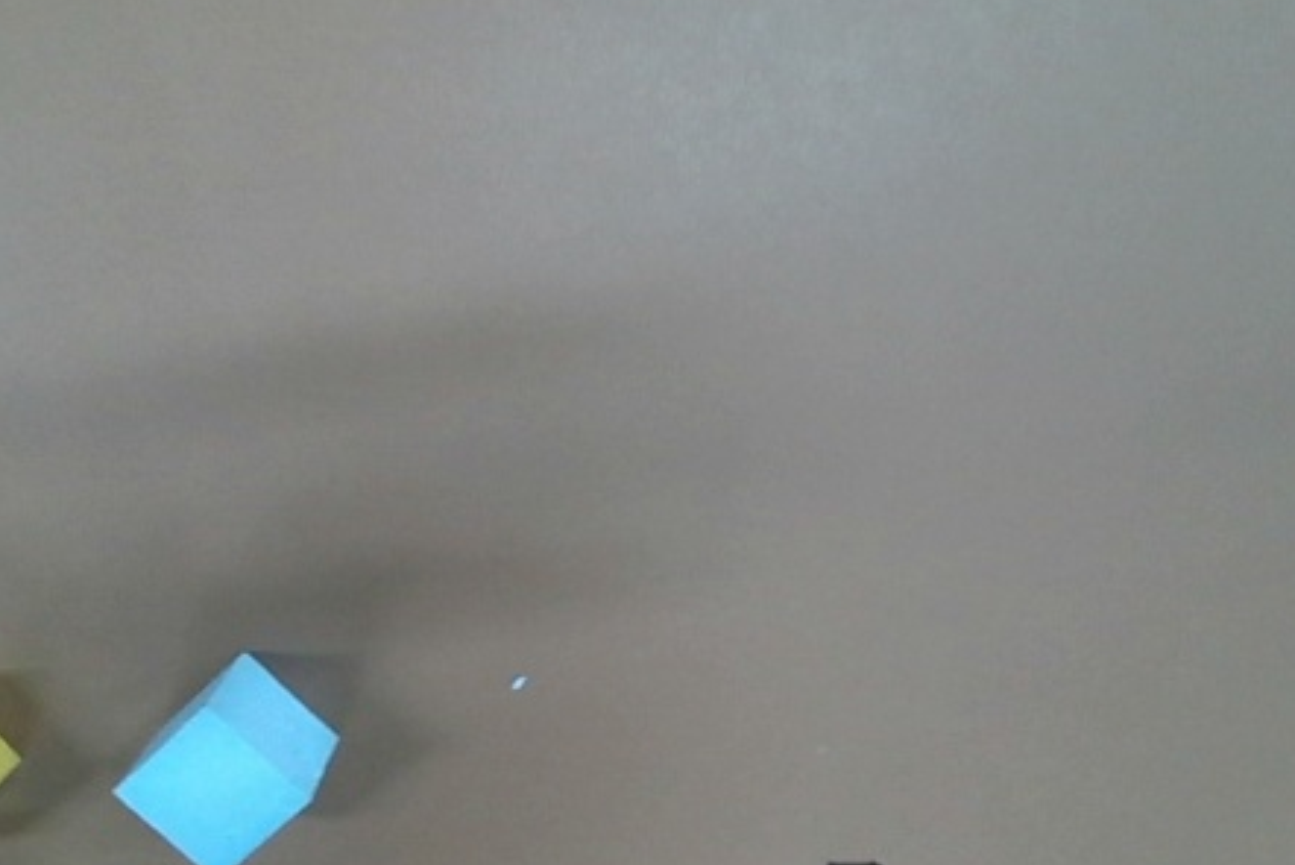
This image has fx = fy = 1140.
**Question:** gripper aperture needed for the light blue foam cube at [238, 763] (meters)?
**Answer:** 0.081

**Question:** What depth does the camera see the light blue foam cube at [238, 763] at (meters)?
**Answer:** 0.474

